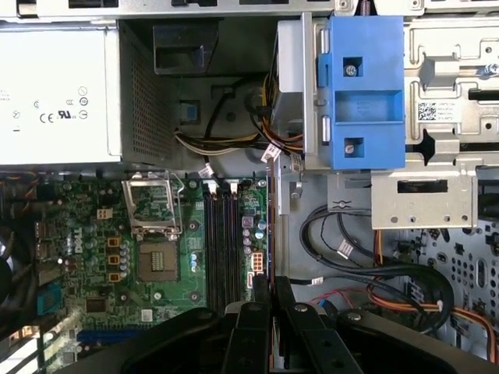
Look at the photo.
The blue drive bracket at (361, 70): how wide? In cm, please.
About 4.1 cm.
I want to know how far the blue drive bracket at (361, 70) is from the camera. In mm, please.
About 165 mm.
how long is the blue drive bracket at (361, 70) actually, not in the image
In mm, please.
About 81 mm.
